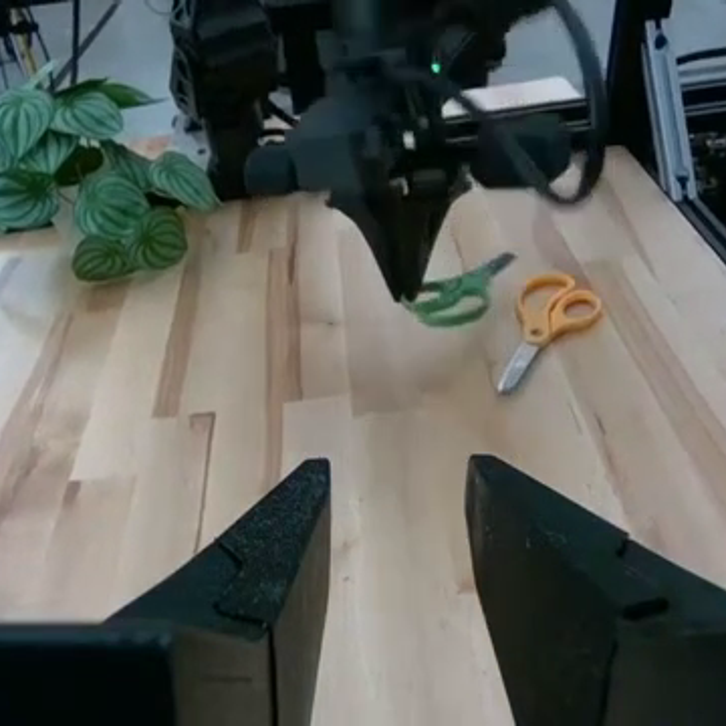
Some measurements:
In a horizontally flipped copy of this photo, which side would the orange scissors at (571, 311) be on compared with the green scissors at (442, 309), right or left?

left

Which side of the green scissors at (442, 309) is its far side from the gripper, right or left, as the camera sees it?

right

